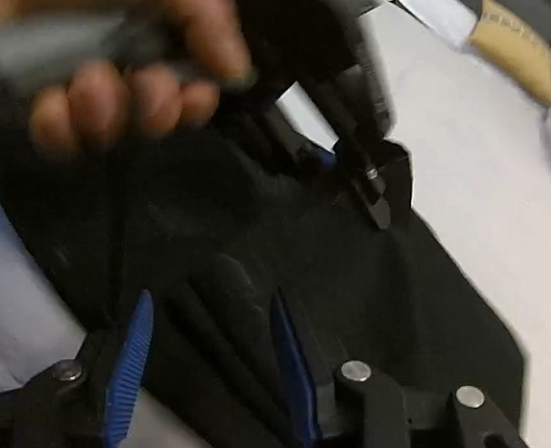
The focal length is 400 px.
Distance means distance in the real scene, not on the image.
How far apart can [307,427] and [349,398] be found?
11mm

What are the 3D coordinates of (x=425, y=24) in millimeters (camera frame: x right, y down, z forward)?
(597, -730, 1291)

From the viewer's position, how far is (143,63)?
0.153 m

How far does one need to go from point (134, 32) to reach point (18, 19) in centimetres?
5.3

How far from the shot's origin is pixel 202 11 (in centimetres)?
15.7

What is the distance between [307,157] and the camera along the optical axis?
0.283 m

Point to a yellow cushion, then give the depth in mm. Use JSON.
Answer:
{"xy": [513, 49], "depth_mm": 1230}

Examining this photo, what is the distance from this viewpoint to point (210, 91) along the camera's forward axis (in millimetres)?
171

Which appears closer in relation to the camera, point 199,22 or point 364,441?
point 364,441

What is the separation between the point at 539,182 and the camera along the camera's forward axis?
70.7 centimetres

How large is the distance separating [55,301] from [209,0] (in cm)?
18.0

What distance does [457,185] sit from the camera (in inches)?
19.66

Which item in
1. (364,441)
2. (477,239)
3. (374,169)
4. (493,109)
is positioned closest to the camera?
(364,441)

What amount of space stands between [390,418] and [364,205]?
0.730 ft

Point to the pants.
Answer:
[434, 300]

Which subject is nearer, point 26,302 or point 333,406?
point 333,406

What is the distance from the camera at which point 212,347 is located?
205 mm

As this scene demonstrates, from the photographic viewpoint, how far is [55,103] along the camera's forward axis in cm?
12.7

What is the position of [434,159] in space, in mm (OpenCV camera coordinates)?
(223, -83, 514)
